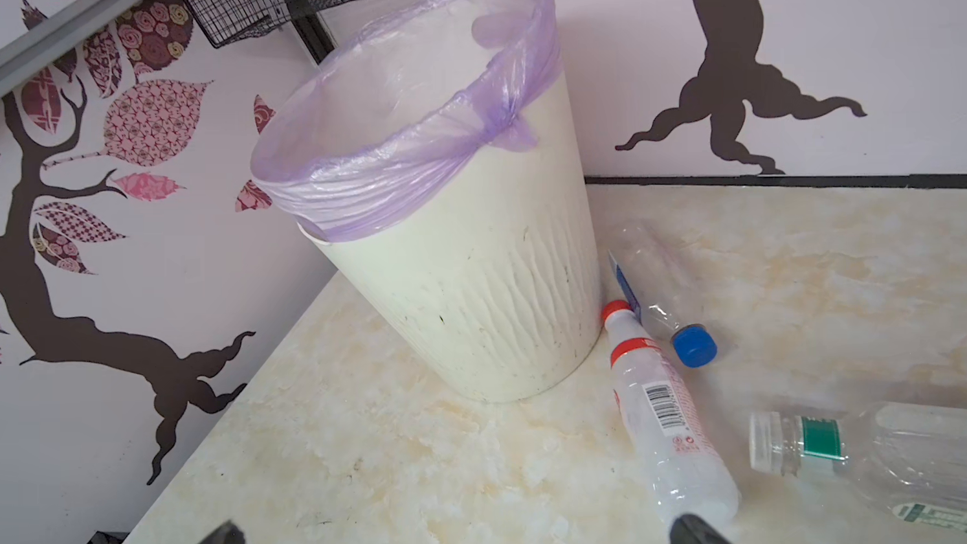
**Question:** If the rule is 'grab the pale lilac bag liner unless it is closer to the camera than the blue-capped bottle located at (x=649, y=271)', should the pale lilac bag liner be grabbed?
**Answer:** No.

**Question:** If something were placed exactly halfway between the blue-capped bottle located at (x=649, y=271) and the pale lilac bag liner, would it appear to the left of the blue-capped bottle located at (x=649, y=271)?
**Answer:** Yes.

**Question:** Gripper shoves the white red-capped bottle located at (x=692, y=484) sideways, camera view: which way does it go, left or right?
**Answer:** Right.

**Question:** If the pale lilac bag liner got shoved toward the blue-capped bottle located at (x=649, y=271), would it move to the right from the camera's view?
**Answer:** Yes.

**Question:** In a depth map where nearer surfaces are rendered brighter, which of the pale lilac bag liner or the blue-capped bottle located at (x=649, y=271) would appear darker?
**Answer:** The blue-capped bottle.

